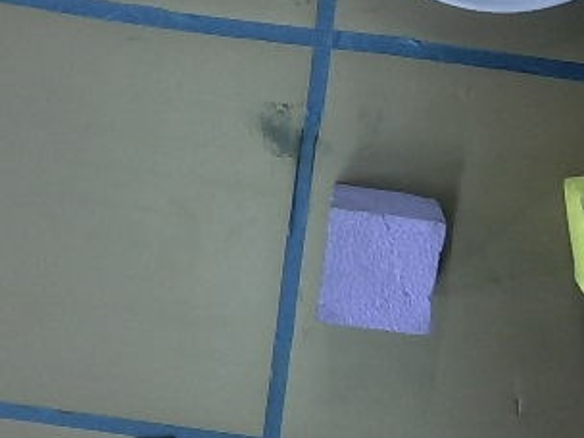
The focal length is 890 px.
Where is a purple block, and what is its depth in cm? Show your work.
Position in the image: (383, 233)
Edge pixels: (325, 252), (436, 268)
Apparent span = sqrt((436 - 325)^2 + (268 - 252)^2) = 112 px
Physical span ≈ 5.5 cm
Distance = focal length * physical span / apparent span = 890 * 5.5 / 112 = 43.7 cm
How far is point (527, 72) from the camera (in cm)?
48.6
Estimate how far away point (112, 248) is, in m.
0.499
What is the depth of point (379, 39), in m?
0.484
